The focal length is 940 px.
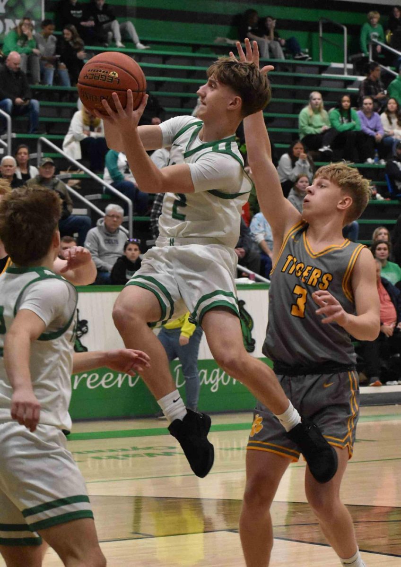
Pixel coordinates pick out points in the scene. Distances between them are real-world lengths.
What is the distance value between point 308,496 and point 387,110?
14.3 meters

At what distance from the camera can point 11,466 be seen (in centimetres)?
289

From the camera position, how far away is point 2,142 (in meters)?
12.3

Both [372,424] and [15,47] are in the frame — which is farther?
[15,47]

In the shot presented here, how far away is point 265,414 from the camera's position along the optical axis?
3.95 meters

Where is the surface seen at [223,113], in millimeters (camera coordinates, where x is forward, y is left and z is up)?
(4062, -101, 737)

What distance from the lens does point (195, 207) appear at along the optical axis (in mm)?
4062

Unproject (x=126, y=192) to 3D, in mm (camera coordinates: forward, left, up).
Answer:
(12914, 1026, 1255)

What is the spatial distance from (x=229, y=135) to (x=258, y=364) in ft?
3.40

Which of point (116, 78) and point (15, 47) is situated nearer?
point (116, 78)

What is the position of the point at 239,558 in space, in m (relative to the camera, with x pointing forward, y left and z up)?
(4.71, -0.20, -1.38)

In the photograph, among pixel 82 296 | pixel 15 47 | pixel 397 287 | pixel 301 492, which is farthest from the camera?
pixel 15 47

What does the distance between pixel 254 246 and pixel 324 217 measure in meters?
8.22

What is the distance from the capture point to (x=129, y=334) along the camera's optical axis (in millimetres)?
3852

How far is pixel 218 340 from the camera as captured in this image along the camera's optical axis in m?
3.85

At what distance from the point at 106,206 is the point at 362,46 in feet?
33.8

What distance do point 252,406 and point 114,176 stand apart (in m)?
4.04

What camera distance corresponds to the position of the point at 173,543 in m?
4.96

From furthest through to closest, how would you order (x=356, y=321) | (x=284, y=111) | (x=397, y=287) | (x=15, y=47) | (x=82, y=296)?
(x=284, y=111) > (x=15, y=47) > (x=397, y=287) > (x=82, y=296) > (x=356, y=321)

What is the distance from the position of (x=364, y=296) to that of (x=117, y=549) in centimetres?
197

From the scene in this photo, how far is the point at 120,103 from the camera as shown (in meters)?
3.63

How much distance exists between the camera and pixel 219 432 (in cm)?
911
